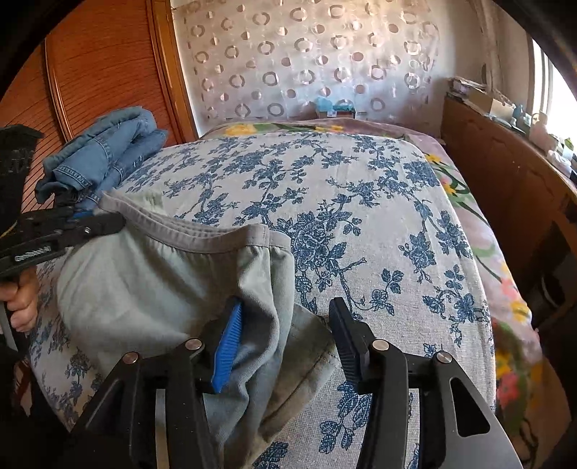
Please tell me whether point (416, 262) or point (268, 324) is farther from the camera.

Point (416, 262)

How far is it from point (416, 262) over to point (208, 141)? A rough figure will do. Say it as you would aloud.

Forty-one centimetres

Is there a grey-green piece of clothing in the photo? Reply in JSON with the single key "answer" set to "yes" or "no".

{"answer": "yes"}

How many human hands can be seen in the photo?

Just one

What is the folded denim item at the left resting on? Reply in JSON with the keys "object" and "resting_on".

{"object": "folded denim item", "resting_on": "bed"}

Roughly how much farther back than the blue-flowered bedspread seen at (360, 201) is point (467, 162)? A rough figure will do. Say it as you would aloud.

Ninety-one centimetres

